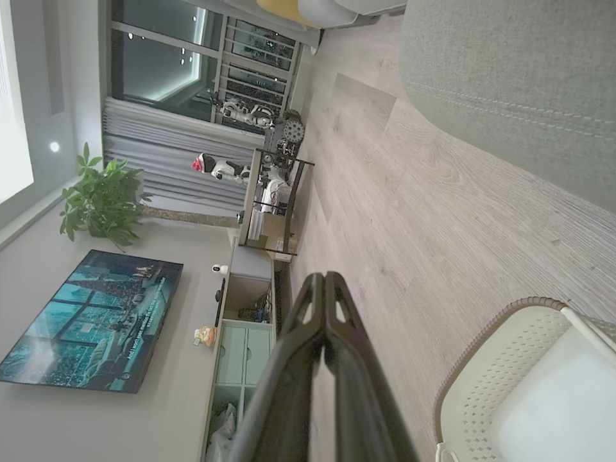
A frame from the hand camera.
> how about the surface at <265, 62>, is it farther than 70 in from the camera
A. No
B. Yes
B. Yes
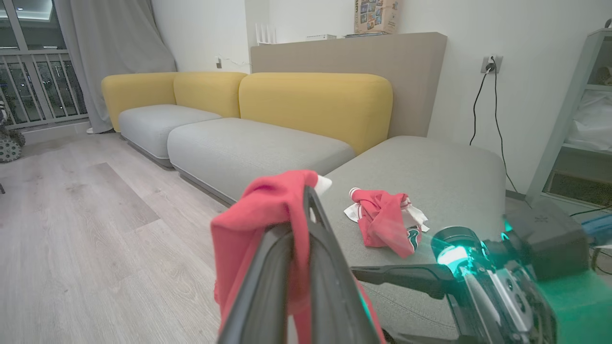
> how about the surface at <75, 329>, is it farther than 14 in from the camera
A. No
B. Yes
B. Yes
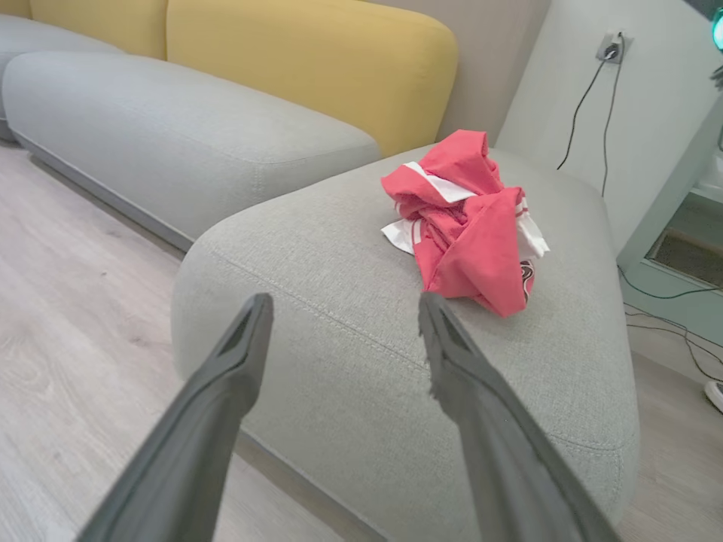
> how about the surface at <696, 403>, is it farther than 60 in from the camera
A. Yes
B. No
B. No
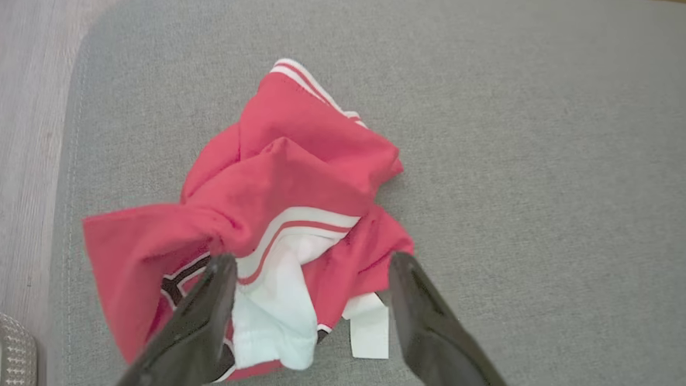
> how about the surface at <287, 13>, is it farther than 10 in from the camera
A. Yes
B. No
A. Yes
